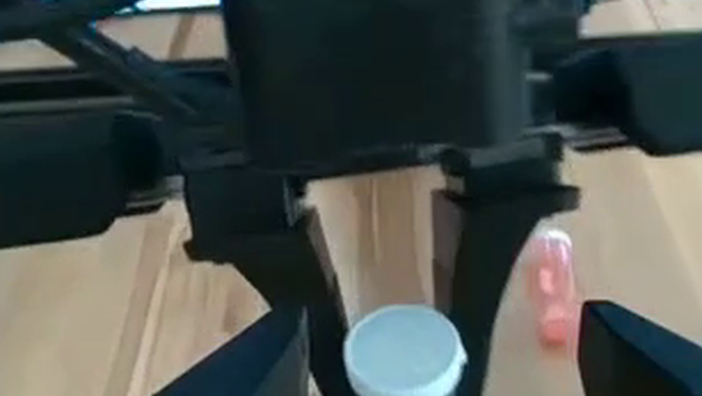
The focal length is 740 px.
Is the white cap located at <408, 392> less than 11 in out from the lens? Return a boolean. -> True
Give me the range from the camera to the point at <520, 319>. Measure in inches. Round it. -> 16 in
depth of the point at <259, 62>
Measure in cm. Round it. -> 11 cm
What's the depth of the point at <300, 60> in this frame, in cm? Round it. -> 11 cm
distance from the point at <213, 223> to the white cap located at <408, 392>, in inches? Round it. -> 2 in
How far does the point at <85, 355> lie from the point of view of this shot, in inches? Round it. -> 16 in
